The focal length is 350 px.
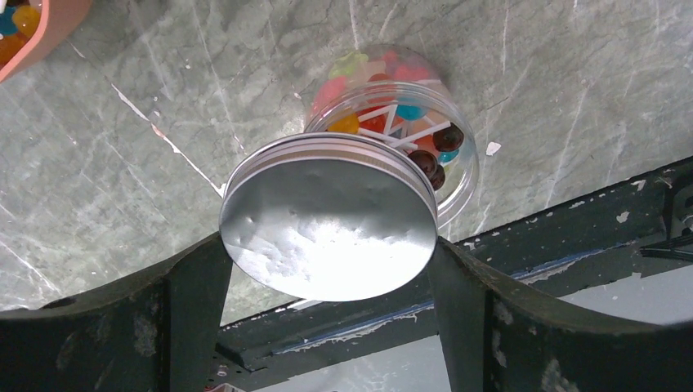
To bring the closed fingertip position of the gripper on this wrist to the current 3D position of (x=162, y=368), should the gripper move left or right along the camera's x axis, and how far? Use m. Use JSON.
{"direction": "left", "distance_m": 0.041}

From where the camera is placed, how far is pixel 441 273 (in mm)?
128

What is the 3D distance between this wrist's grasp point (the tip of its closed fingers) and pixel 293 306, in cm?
20.2

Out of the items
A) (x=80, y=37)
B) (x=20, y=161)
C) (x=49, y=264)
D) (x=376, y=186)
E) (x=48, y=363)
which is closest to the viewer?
(x=48, y=363)

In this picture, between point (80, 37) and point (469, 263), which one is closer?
point (469, 263)

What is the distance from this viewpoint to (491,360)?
85mm

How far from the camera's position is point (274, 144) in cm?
11.9

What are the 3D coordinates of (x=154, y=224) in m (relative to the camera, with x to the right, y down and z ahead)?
(-0.141, 0.020, 0.258)

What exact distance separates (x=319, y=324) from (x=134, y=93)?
0.841 feet

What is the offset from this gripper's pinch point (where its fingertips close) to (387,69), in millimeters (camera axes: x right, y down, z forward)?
(25, -74, 6)

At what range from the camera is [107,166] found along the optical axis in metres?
0.22

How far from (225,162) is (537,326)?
0.20 metres

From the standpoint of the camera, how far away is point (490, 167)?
0.23 meters

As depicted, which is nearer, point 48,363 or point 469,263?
point 48,363

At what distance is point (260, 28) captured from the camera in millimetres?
174

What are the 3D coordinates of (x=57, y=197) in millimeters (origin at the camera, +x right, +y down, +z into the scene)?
(-197, -1, 239)

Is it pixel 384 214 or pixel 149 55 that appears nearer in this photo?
pixel 384 214

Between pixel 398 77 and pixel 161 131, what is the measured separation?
14.6cm

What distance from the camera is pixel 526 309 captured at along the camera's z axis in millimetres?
73

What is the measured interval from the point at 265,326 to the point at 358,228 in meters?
0.26

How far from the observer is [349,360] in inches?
15.51

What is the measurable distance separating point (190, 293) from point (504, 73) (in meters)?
0.19

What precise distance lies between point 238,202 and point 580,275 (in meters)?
0.31

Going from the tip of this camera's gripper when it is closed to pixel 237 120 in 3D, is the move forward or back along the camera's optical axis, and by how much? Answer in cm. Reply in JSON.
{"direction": "forward", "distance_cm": 5.7}

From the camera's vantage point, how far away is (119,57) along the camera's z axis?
181 mm

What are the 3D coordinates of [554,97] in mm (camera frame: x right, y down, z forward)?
(121, -58, 202)

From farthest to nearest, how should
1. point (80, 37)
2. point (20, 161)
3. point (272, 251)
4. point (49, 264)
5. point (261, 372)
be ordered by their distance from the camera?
1. point (261, 372)
2. point (49, 264)
3. point (20, 161)
4. point (80, 37)
5. point (272, 251)
